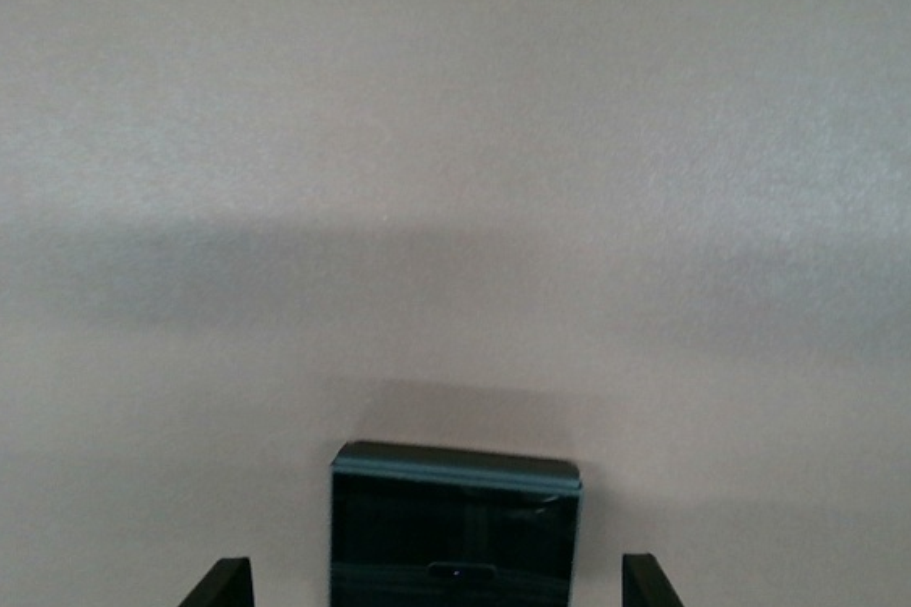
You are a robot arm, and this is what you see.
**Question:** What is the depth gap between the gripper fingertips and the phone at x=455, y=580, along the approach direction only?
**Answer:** 13 mm ahead.

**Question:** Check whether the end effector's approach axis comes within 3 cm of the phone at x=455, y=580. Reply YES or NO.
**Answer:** YES

